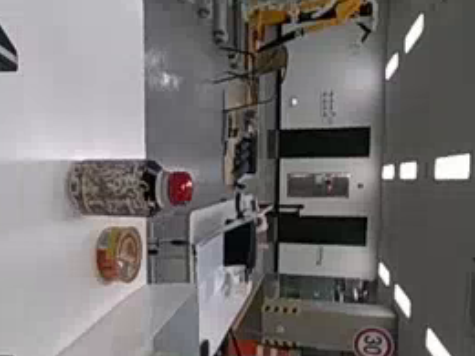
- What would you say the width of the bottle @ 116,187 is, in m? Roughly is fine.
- 0.06 m.
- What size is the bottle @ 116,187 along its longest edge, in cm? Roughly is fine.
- 14 cm.
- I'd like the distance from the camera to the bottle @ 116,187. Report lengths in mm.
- 418 mm.
